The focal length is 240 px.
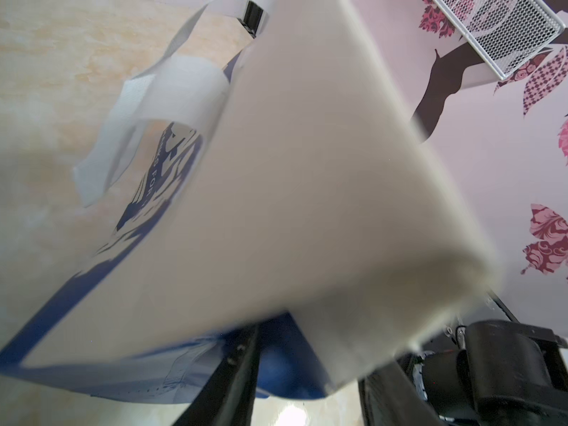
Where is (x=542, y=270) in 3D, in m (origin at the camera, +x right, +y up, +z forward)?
(0.502, -0.105, 0.421)

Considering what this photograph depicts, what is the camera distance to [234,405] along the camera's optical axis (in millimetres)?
68

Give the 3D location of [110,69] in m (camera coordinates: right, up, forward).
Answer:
(-0.234, 0.183, 0.340)

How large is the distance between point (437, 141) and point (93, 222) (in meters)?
0.57

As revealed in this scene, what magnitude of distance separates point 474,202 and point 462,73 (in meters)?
0.24

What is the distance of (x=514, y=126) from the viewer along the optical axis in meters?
0.38

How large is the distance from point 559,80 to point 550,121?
5.8cm

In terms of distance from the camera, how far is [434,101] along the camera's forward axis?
44.5 centimetres

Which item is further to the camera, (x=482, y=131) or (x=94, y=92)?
(x=482, y=131)

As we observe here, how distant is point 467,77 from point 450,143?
11.2 centimetres

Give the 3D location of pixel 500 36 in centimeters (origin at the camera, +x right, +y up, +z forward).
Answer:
(34.7, 26.5, 34.2)

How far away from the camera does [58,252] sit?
22.1 cm

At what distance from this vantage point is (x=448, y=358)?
0.828 ft

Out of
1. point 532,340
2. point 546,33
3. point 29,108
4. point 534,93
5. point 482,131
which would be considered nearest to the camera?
point 532,340

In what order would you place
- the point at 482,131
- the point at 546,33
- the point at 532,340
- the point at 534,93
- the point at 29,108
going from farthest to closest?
the point at 482,131
the point at 534,93
the point at 546,33
the point at 29,108
the point at 532,340

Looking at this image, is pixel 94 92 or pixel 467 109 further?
pixel 467 109

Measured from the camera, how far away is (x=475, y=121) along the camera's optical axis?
16.21 inches

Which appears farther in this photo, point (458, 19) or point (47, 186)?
point (458, 19)

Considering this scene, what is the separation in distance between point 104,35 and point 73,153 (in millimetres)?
215

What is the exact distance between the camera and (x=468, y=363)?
0.761 feet

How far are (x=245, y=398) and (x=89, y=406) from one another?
0.600ft

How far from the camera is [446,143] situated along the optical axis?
18.01 inches

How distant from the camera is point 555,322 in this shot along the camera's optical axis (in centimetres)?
43.6
